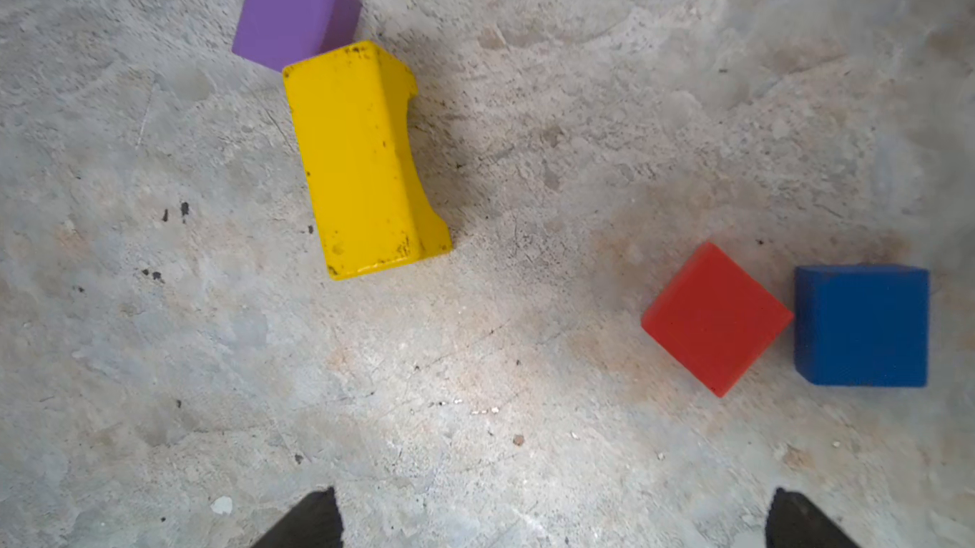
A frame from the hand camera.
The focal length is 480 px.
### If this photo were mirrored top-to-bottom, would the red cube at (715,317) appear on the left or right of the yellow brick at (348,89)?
right

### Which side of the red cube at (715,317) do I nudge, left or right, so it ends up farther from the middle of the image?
left

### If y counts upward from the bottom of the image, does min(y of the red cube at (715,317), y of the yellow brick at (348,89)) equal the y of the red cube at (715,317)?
yes

